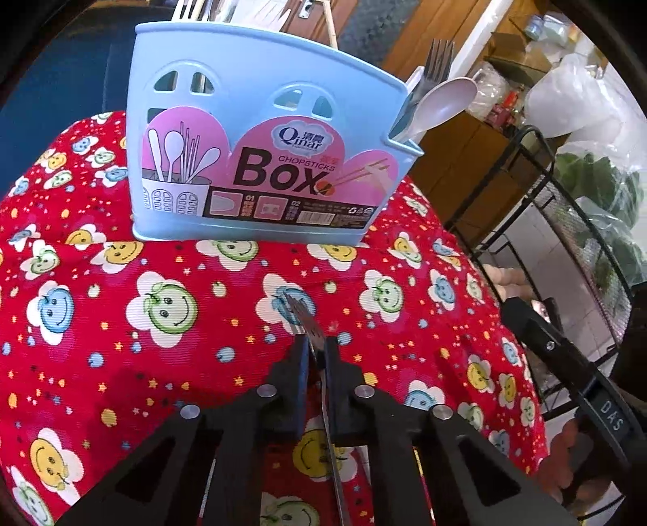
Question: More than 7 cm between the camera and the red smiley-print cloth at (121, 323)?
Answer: Yes.

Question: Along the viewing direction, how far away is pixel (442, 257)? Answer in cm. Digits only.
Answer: 24.4

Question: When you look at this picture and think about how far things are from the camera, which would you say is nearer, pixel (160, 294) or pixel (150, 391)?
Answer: pixel (150, 391)

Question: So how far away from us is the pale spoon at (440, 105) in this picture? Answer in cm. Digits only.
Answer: 11.8

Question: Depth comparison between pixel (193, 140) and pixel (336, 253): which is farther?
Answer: pixel (336, 253)

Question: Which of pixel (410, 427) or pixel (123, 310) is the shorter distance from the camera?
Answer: pixel (410, 427)

